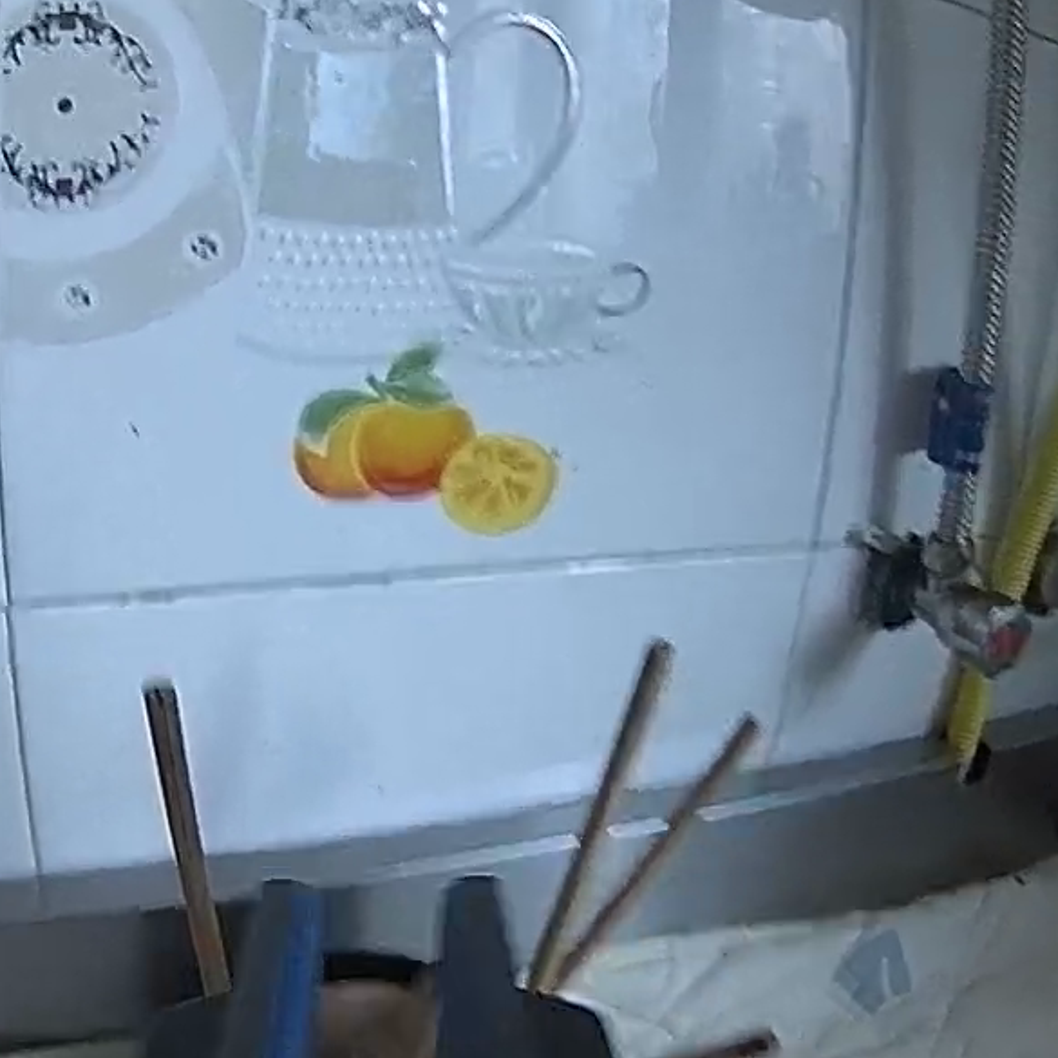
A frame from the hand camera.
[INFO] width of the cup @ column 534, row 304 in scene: 43 mm
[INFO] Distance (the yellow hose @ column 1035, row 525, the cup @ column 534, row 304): 290 mm
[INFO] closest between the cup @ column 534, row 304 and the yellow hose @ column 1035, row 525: The cup
